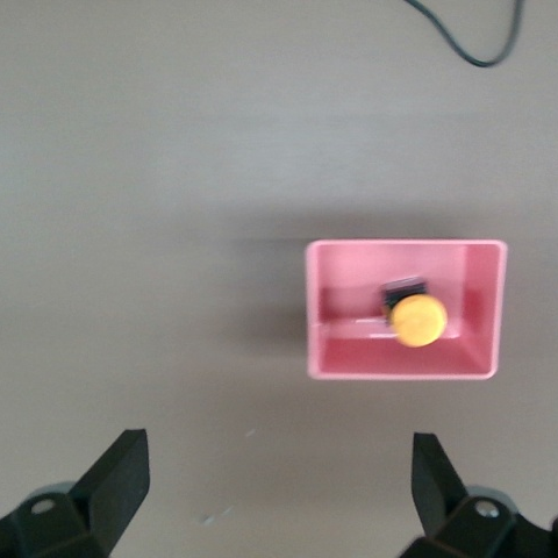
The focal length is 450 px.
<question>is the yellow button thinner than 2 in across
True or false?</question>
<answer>True.</answer>
